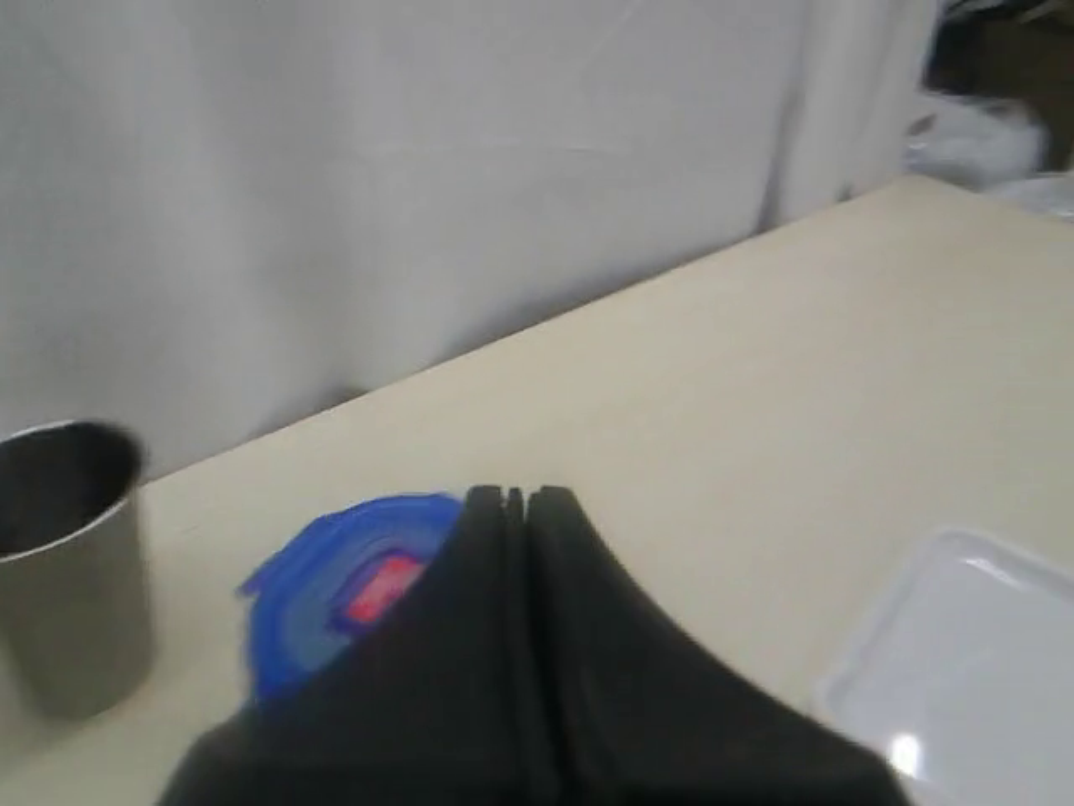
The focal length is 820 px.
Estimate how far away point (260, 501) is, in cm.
53.6
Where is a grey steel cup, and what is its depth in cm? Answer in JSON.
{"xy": [76, 625], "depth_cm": 37.2}
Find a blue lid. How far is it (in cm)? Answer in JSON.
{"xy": [326, 588], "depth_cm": 25.6}
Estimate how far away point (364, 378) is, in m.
0.630
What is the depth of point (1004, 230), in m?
0.870
